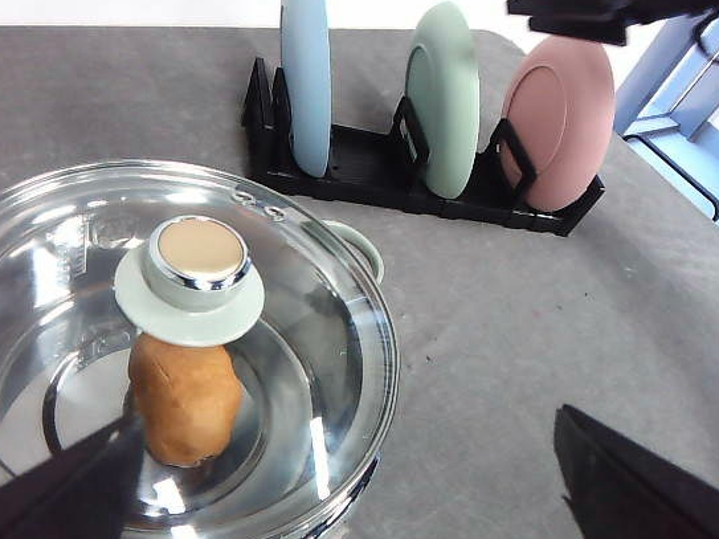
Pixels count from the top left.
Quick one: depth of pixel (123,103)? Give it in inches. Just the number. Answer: 25.5
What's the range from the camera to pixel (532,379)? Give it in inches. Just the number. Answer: 22.7
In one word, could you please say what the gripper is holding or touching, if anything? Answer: Nothing
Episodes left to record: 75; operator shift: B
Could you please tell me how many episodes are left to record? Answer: 75 episodes
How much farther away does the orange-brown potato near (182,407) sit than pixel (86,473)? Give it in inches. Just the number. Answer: 9.1
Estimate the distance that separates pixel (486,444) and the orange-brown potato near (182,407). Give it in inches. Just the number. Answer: 11.0
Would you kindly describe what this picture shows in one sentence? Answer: A glass-lidded pot with an orange-brown lump visible in it sits on a grey surface, near a black rack holding blue, green and pink plates upright.
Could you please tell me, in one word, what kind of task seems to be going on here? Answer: Cooking
